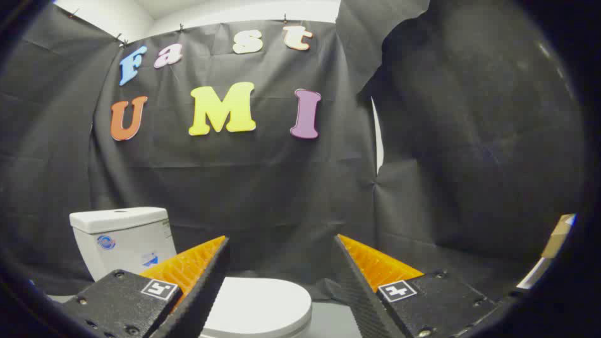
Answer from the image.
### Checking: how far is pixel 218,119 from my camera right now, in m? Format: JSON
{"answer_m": 0.973}

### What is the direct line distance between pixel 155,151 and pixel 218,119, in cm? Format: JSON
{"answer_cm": 42.3}

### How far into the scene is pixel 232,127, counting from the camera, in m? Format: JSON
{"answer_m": 0.979}

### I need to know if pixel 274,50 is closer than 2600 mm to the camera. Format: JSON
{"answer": true}

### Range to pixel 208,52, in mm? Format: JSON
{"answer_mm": 996}

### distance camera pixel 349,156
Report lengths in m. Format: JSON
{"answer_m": 0.992}

